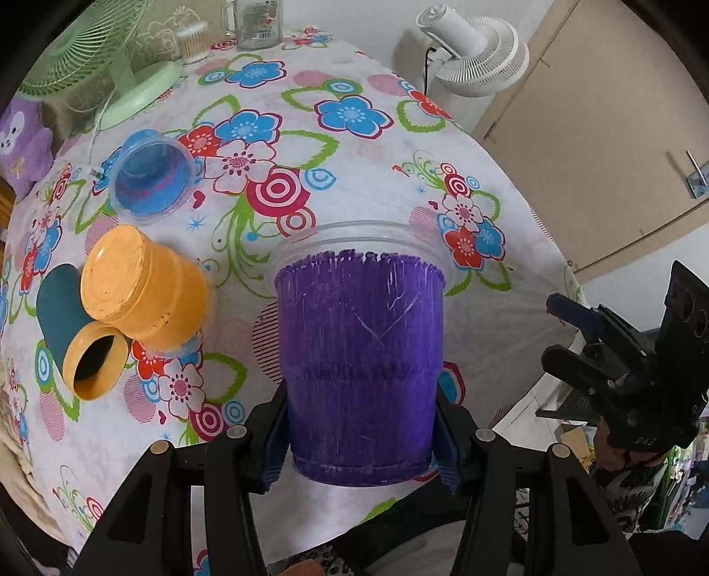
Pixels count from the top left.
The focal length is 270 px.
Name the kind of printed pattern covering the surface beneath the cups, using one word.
Floral
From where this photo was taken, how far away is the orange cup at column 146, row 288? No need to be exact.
The orange cup at column 146, row 288 sits about 11cm away.
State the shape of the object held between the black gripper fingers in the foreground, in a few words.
A slightly tapered cylinder
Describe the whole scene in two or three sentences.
A black gripper holds a purple cup over a table covered with a white cloth printed with colorful flowers and circles. Other cups in orange, teal and blue sit on the left side of the table, with a green fan and a purple plush toy nearby. A white fan and a beige door are in the background, and another black gripper is visible on the right.
